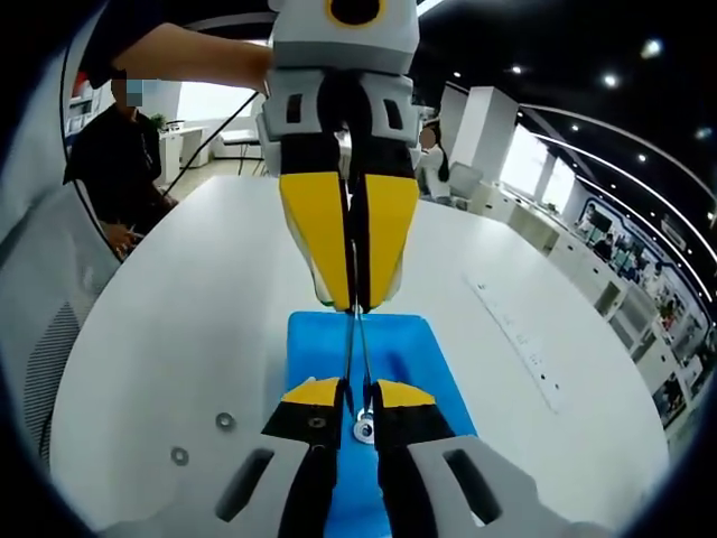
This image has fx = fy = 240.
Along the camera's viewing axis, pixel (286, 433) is 6.1 cm out.
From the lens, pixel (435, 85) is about 127.5 cm away.
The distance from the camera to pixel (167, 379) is 14.2 cm.
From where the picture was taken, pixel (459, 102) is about 340.8 cm away.
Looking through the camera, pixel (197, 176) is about 271.9 cm away.
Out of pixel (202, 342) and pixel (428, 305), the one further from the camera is pixel (428, 305).
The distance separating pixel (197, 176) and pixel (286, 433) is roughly 388.5 cm.
